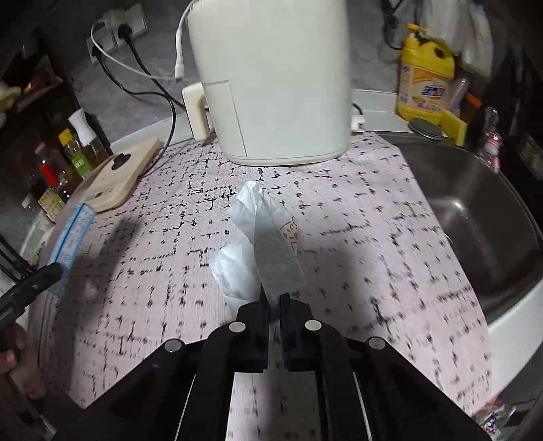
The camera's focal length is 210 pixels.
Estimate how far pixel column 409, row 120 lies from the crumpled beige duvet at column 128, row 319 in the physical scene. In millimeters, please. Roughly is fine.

no crumpled beige duvet in view

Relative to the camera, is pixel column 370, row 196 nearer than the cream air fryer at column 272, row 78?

no

